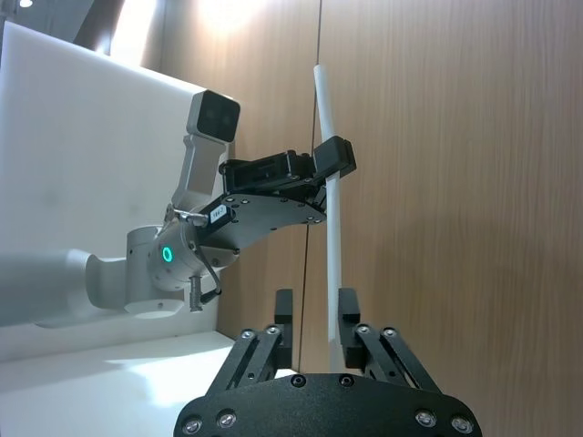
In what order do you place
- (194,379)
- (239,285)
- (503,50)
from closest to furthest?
(503,50) → (194,379) → (239,285)

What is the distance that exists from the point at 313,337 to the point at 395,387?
0.673 meters

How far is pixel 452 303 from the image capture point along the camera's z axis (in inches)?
21.07

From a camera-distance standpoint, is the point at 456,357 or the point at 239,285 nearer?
the point at 456,357

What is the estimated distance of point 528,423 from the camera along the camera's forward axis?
0.454 meters

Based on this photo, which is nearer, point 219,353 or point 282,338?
point 282,338

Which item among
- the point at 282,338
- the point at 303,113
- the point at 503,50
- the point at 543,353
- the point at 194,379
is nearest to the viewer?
the point at 282,338

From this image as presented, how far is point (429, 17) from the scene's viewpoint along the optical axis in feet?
1.952

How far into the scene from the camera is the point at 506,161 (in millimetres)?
489

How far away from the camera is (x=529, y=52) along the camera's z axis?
1.566 feet

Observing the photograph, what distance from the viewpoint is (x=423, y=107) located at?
0.591 metres

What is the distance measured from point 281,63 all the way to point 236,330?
71.6cm

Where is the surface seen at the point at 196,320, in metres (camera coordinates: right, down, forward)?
(-0.274, 0.289, 1.008)

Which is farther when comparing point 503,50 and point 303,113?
point 303,113

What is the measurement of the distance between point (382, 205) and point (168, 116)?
619 mm

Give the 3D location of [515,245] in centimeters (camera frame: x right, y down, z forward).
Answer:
(29.7, 3.6, 47.5)

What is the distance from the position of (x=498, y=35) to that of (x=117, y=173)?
2.669ft

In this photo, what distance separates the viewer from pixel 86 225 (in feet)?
2.681

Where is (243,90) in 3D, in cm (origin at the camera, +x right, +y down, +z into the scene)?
(-14.3, -36.9, 102.8)

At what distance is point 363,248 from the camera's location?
0.669 m

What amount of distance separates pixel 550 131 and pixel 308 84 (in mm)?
505

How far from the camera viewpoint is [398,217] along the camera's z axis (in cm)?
61.5

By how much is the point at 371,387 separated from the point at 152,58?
6.078 ft
